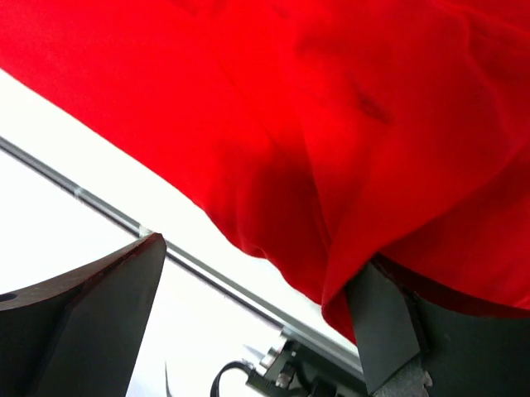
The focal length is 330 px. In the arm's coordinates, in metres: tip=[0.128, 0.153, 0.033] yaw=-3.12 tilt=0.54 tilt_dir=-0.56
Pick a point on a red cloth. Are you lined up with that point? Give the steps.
Red cloth: at (339, 131)
Where the gripper would land: (261, 227)
Offset right in the picture: about 0.029 m
Offset up in the picture: about 0.049 m
Picture right, in the arm's axes = (cos(yaw), sin(yaw)) = (cos(-3.12), sin(-3.12)) = (-1.000, -0.022)
Picture up, in the arm's axes = (-sin(yaw), cos(yaw)) = (0.022, -1.000)
Move = offset right * picture right + offset up * picture up = 0.029 * (-1.000, -0.022) + 0.049 * (0.022, -1.000) = (-0.028, -0.050) m
Target = tip + move = (0.128, 0.153) + (-0.028, -0.050) = (0.100, 0.103) m
Distance to move = sqrt((-0.028)^2 + (-0.050)^2) = 0.057 m
Lined up (within 0.02 m)? 0.057 >= 0.02, so no
